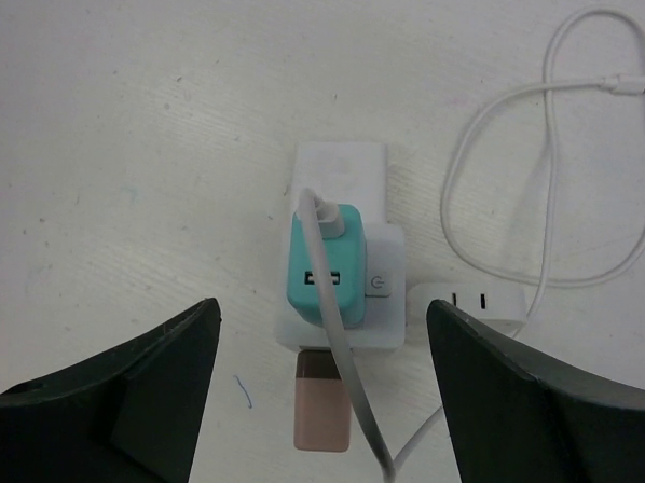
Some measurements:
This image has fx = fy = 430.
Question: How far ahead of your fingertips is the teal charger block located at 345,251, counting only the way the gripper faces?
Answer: 1.7 cm

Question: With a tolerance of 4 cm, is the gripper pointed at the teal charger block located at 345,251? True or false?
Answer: true

